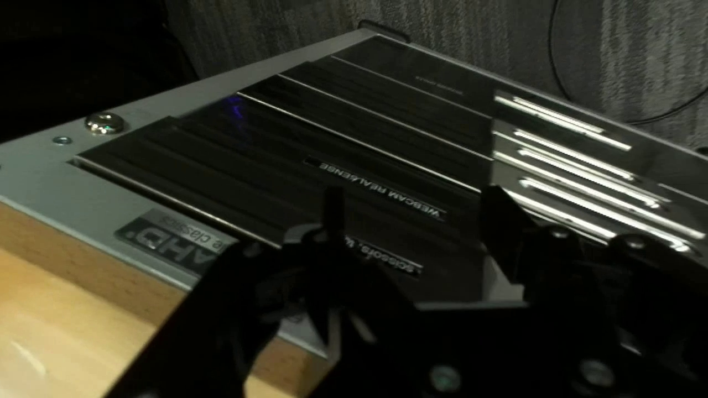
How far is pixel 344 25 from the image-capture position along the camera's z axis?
106.0 centimetres
